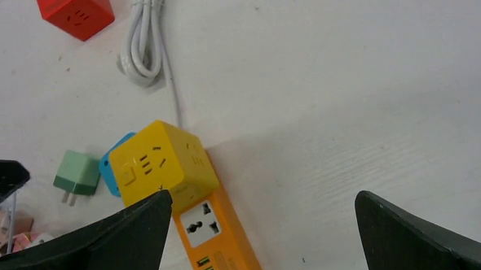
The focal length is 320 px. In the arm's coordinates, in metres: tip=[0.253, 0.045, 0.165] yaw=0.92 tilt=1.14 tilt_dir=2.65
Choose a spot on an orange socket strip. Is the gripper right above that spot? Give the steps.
Orange socket strip: at (227, 269)
Going straight down, the gripper lands at: (320, 218)
Offset right in the image ~ -0.076 m
Offset up in the image ~ -0.043 m
Image right, in the arm's axes = (cos(yaw), sin(yaw)) = (cos(0.92), sin(0.92)) = (0.606, 0.796)
Image up, in the arm's axes = (-sin(yaw), cos(yaw)) = (-0.796, 0.606)
Move = offset right * image right + offset up * image up = -0.076 * (0.606, 0.796) + (-0.043) * (-0.796, 0.606) = (-0.012, -0.087) m
Goal = tip + move = (0.253, 0.045) + (-0.012, -0.087) = (0.241, -0.042) m
Distance to move = sqrt((-0.012)**2 + (-0.087)**2) = 0.088 m
Lined up (within 0.02 m)? 0.088 >= 0.02, so no
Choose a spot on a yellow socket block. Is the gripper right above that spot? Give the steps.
Yellow socket block: at (164, 156)
Going straight down, the gripper lands at: (320, 218)
Offset right in the image ~ -0.102 m
Offset up in the image ~ 0.044 m
Image right, in the arm's axes = (cos(yaw), sin(yaw)) = (cos(0.92), sin(0.92)) = (0.606, 0.796)
Image up, in the arm's axes = (-sin(yaw), cos(yaw)) = (-0.796, 0.606)
Move = offset right * image right + offset up * image up = -0.102 * (0.606, 0.796) + 0.044 * (-0.796, 0.606) = (-0.097, -0.055) m
Goal = tip + move = (0.253, 0.045) + (-0.097, -0.055) = (0.156, -0.010) m
Distance to move = sqrt((-0.097)**2 + (-0.055)**2) = 0.112 m
Lined up (within 0.02 m)? 0.112 >= 0.02, so no
